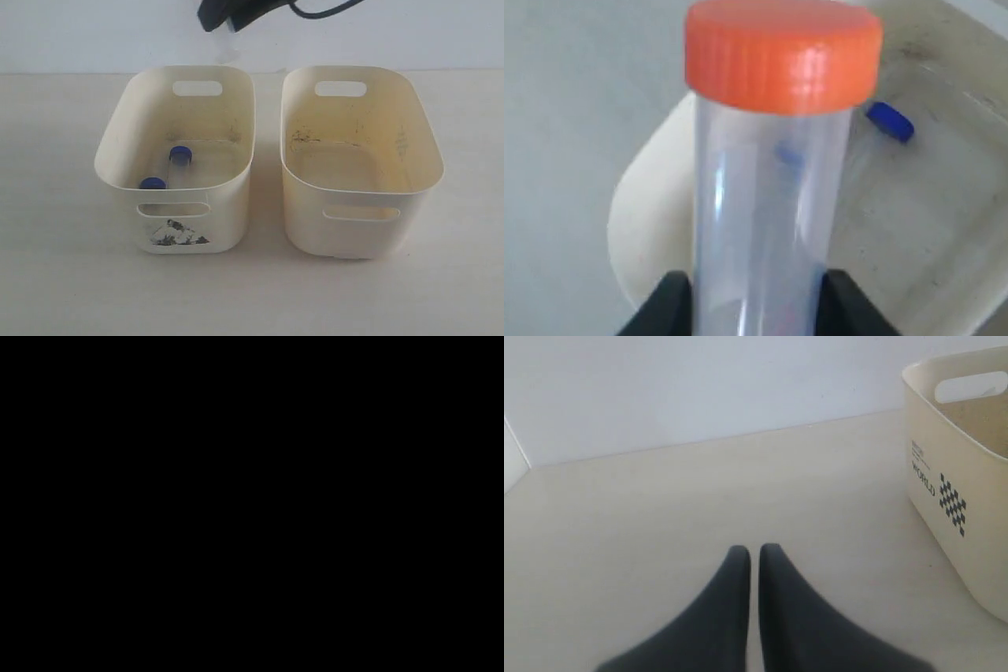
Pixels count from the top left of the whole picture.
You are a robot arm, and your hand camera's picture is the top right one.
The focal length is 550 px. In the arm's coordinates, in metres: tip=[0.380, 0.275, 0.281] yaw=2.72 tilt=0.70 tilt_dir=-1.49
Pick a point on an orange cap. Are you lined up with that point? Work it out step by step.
Orange cap: at (781, 53)
Spot straight below the gripper: (905, 307)
Error right in the picture ≈ 0.022 m (as if seen from straight overhead; perspective puts the point's pixel left of the landing spot)
Error up in the picture ≈ 0.037 m
Picture right, in the arm's axes = (cos(yaw), sin(yaw)) = (cos(2.72), sin(2.72)) = (-0.912, 0.409)
Picture up, in the arm's axes = (-sin(yaw), cos(yaw)) = (-0.409, -0.912)
Move = error right * picture right + error up * picture up = 0.022 * (-0.912, 0.409) + 0.037 * (-0.409, -0.912) = (-0.035, -0.025) m
Target = tip + move = (0.380, 0.275) + (-0.035, -0.025) = (0.345, 0.250) m
Length of the move = sqrt((-0.035)^2 + (-0.025)^2) = 0.043 m
Lined up (within 0.02 m)? 0.043 >= 0.02, so no
